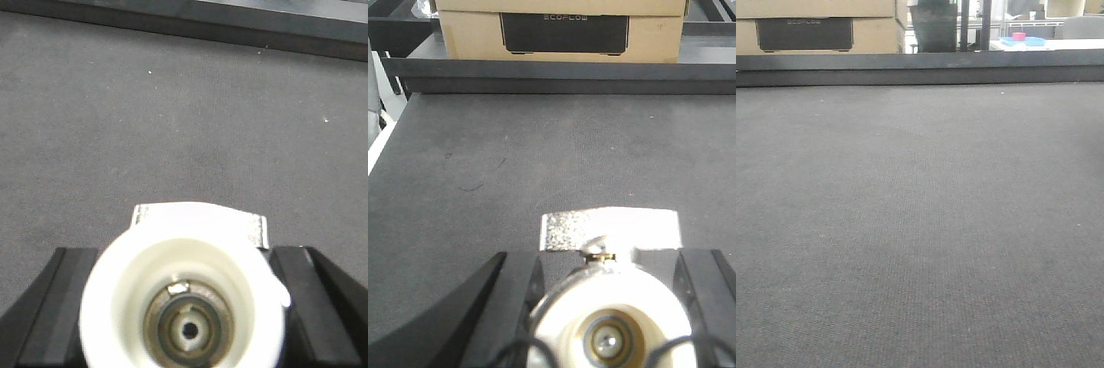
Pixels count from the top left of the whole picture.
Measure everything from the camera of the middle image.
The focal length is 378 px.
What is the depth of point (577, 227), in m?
0.126
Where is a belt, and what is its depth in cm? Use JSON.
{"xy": [611, 153], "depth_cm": 69.7}
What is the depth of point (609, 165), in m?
0.674
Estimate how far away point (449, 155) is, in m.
0.675
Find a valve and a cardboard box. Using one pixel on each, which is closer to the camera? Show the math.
Valve: pixel (609, 323), depth ≈ 9.9 cm
Cardboard box: pixel (558, 31), depth ≈ 75.7 cm
Compare the depths: 9.9 < 75.7
Closer to the camera: valve
